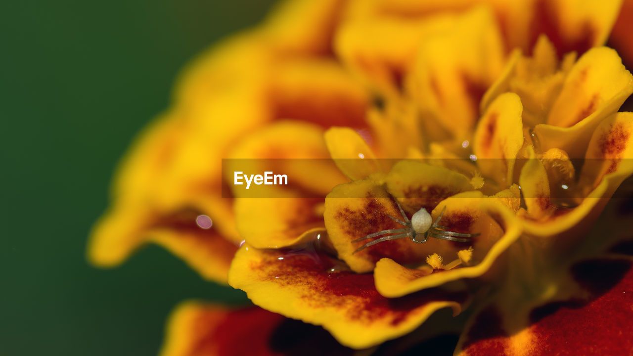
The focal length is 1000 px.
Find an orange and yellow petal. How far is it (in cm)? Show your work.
Position in the image: (332, 295)
Opposite edges: (231, 269), (459, 311)
Size in pixels = sqrt((459 - 231)^2 + (311 - 269)^2) = 232 px
Actual size: about 1.7 cm
Distance from the camera = focal length * actual size / size in pixels = 1000 * 1.7 / 232 = 7.3 cm
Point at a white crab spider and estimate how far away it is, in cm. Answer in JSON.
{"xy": [416, 229], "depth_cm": 7.2}
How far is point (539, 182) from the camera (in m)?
0.072
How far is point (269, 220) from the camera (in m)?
0.083
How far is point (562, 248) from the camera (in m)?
0.079
